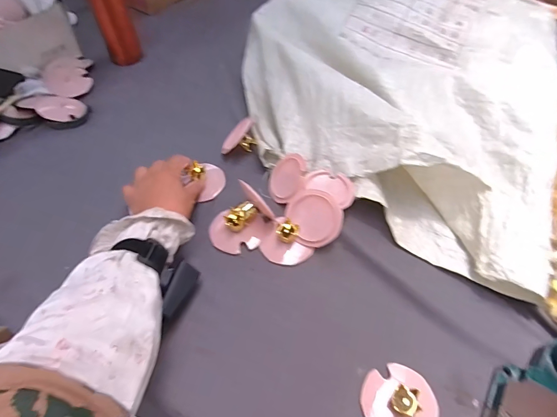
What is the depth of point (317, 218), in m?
0.47
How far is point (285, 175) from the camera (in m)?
0.52
